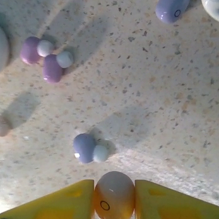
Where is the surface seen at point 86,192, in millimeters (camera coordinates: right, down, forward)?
(-7, 26, 79)

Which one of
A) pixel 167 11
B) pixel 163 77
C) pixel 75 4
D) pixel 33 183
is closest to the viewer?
pixel 167 11

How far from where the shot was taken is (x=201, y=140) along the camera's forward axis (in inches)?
5.90

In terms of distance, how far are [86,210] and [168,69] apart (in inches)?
4.24

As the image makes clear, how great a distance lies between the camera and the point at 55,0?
182mm

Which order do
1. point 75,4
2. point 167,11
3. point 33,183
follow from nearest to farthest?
point 167,11
point 75,4
point 33,183

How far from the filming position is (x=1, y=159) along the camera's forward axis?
23.6 cm

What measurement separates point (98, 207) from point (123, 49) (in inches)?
4.18

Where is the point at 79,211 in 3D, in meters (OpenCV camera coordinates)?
(-0.008, 0.028, 0.068)

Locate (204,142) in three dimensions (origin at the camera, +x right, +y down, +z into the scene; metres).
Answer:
(0.057, 0.020, 0.149)

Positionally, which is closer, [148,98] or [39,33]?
[148,98]

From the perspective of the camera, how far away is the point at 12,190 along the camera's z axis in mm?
235

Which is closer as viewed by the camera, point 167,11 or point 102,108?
point 167,11

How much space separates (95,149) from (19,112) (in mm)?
82

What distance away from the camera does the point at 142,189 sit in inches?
3.19

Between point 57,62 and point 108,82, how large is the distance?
0.132ft

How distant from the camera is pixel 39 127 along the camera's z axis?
0.208 metres

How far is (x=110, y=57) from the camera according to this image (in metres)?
0.168

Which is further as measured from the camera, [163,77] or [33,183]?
[33,183]

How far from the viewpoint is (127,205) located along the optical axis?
8.7 centimetres

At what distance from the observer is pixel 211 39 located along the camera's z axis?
139 mm

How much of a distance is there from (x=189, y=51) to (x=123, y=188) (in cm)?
9.5
